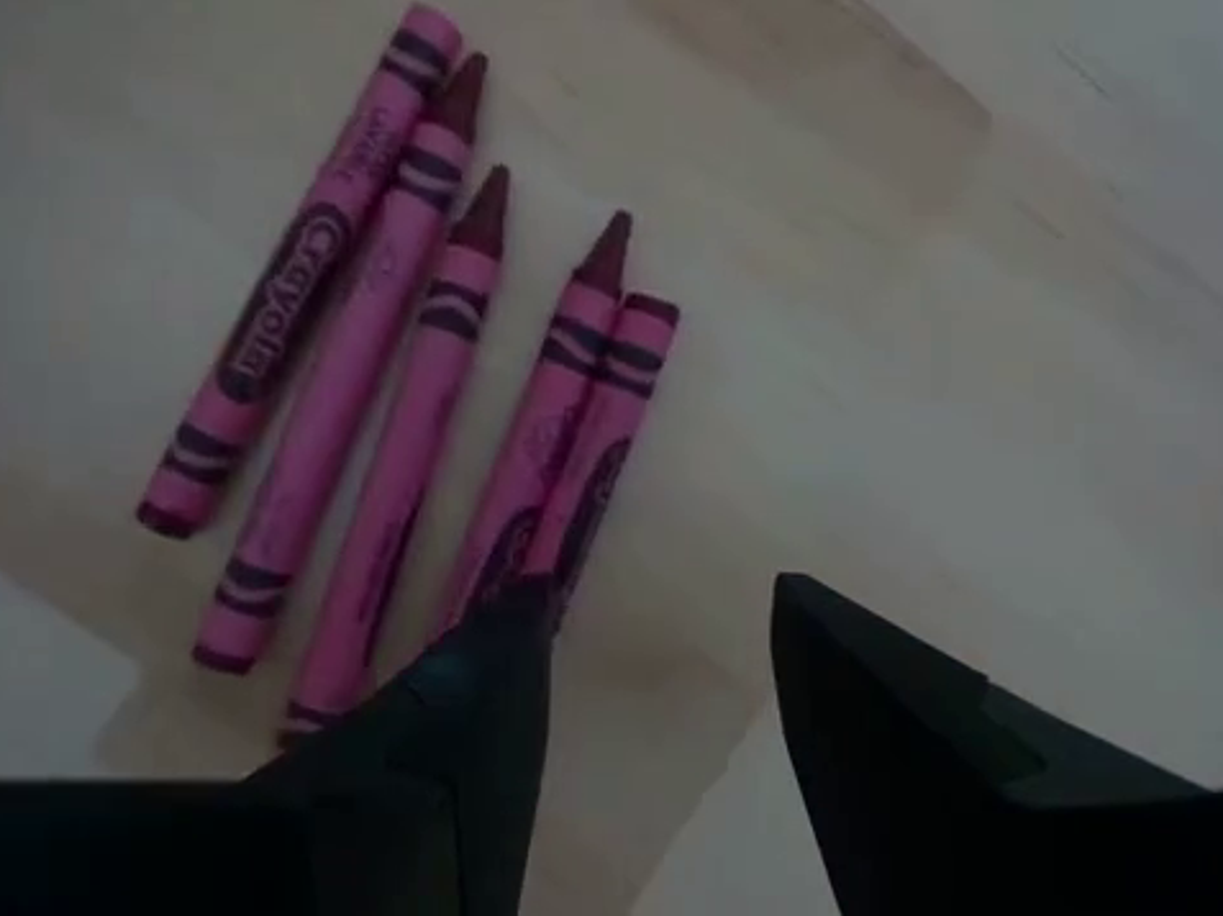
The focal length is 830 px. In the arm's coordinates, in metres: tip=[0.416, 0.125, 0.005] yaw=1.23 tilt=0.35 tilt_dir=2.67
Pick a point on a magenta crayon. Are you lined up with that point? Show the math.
Magenta crayon: at (226, 416)
Spot straight below the gripper: (659, 581)
Gap right in the image ≈ -0.060 m
Gap up in the image ≈ 0.024 m
Image right, in the arm's axes = (cos(yaw), sin(yaw)) = (cos(1.23), sin(1.23)) = (0.334, 0.942)
Image up, in the arm's axes = (-sin(yaw), cos(yaw)) = (-0.942, 0.334)
Move = gap right · image right + gap up · image up = -0.060 · (0.334, 0.942) + 0.024 · (-0.942, 0.334) = (-0.043, -0.049) m
Goal = tip + move = (0.416, 0.125) + (-0.043, -0.049) = (0.373, 0.076) m
Length of the move = √((-0.043)² + (-0.049)²) = 0.065 m
Lined up (within 0.02 m)? 0.065 ≥ 0.02, so no
